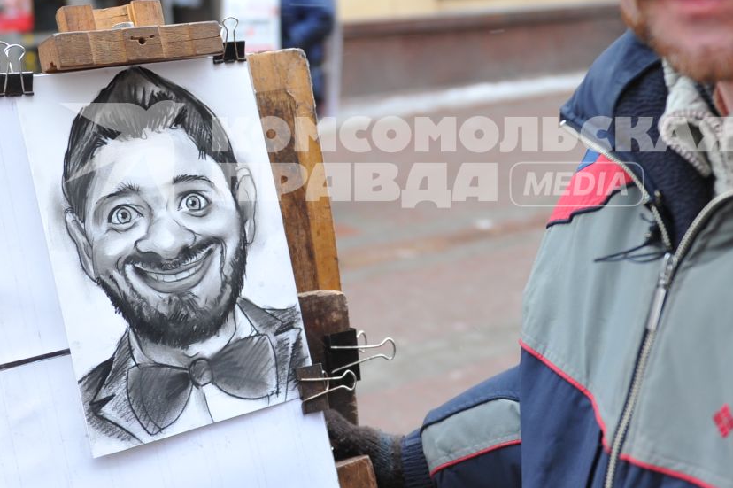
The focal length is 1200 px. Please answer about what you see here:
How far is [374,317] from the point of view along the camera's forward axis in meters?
5.84

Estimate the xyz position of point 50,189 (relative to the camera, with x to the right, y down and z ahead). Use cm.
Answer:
(-42, -7, 161)

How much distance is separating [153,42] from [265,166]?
262mm

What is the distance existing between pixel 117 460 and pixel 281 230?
421mm

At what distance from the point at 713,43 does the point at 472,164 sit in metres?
8.31

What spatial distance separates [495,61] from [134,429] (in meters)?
10.6

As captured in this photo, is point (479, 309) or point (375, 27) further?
point (375, 27)

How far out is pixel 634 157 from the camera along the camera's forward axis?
1.34 m

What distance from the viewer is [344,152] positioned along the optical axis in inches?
381

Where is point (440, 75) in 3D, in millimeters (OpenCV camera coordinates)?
(726, -1652, 11641)

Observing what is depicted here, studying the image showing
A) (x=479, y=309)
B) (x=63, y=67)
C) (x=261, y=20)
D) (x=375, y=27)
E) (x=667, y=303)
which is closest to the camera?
(x=667, y=303)

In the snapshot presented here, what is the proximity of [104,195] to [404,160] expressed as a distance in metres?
8.25

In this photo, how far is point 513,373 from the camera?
5.55ft

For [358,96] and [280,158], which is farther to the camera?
[358,96]

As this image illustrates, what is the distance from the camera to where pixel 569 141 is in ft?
28.6

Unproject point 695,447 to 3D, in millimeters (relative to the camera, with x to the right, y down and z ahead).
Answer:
(312, 192, 1144)

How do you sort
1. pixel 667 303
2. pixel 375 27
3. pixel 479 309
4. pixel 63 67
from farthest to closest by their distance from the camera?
pixel 375 27, pixel 479 309, pixel 63 67, pixel 667 303

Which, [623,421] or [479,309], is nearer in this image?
[623,421]

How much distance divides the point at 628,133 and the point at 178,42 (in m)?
0.68

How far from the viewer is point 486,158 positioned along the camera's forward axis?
378 inches

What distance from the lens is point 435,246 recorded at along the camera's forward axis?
23.4 feet

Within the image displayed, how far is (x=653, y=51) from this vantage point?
1.30 m

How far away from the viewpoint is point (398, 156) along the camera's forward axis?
33.0 ft
